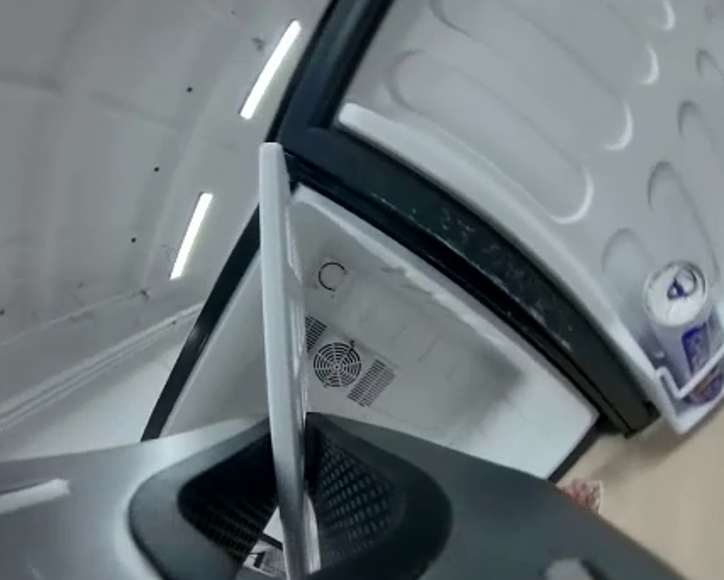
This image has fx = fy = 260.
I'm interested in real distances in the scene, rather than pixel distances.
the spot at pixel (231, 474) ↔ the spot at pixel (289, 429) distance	2.5 cm
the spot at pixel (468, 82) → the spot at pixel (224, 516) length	22.5 cm
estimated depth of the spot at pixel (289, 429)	7.9 cm
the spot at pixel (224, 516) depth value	5.5 cm
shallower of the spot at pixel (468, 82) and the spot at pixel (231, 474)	the spot at pixel (231, 474)
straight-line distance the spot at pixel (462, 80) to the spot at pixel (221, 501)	21.7 cm
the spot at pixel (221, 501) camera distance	5.4 cm
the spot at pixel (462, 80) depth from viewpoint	12.3 cm
